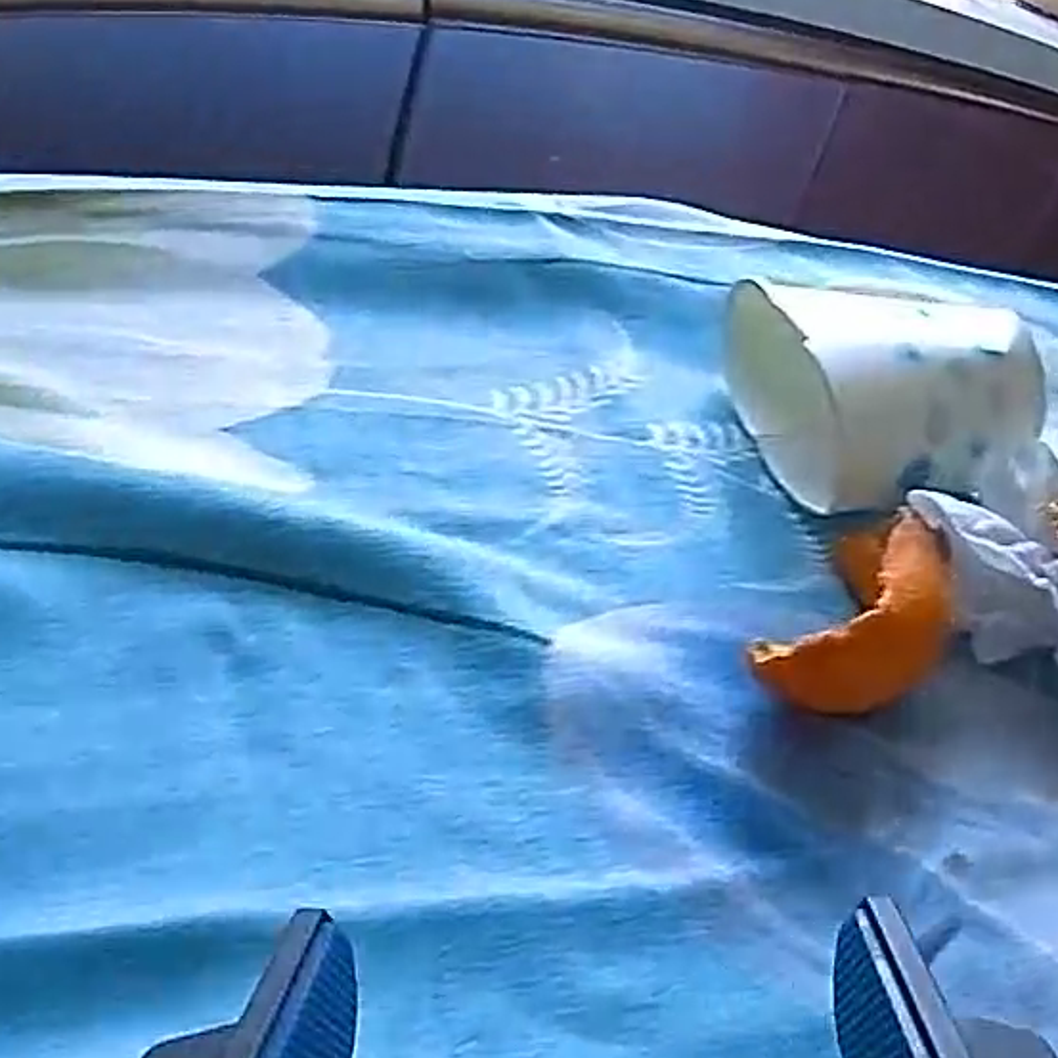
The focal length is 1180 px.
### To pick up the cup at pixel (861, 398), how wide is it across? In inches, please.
Just about 3.5 inches.

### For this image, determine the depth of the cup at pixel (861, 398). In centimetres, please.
The cup at pixel (861, 398) sits about 28.7 centimetres away.

